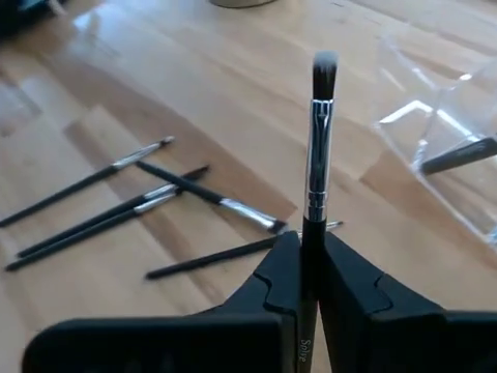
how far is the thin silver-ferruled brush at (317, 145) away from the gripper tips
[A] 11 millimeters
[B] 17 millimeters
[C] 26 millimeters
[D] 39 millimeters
D

